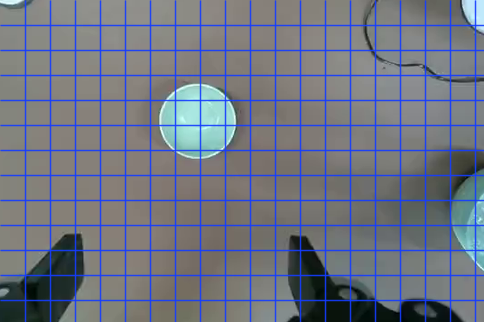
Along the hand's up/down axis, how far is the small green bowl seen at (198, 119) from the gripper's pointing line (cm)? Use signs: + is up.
+0.8

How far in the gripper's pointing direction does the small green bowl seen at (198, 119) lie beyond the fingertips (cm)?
44.8

